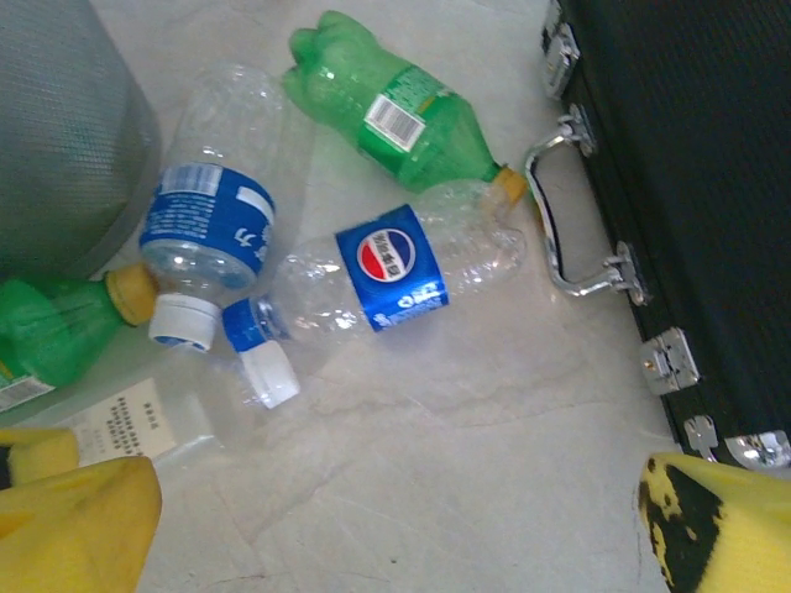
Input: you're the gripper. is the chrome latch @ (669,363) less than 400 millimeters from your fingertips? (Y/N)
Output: Y
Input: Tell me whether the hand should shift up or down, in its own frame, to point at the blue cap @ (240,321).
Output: down
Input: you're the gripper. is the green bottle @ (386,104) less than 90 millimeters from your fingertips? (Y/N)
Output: N
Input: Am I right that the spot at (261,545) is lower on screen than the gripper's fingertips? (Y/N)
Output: Y
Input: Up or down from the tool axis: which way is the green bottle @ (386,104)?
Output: up
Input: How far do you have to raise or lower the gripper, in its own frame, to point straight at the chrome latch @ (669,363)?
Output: down 59 millimeters
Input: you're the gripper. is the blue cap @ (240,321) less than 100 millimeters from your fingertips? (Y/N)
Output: N
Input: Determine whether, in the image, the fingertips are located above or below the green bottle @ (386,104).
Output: below
